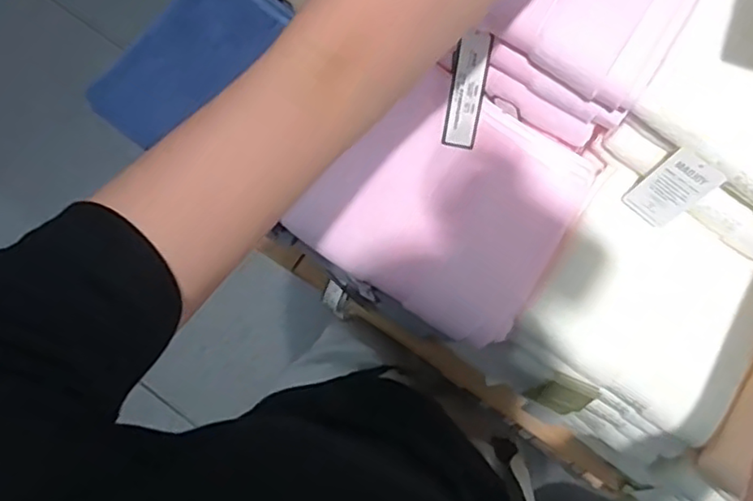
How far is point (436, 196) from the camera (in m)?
0.48
